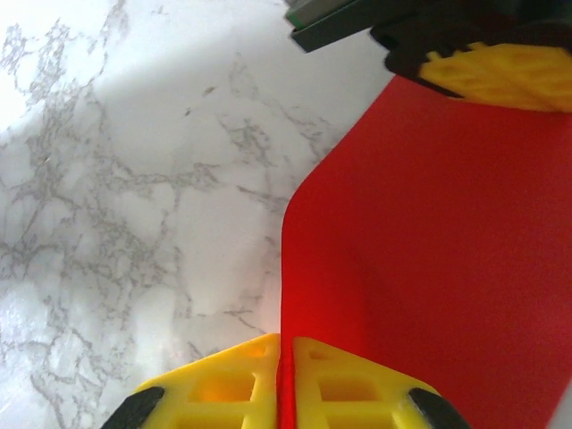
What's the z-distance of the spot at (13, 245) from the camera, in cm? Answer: 18 cm
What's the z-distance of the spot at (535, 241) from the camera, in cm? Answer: 11 cm
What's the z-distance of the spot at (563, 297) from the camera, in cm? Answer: 10 cm
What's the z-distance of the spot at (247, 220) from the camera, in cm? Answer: 14 cm
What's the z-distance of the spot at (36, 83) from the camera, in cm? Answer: 24 cm
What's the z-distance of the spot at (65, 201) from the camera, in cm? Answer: 18 cm
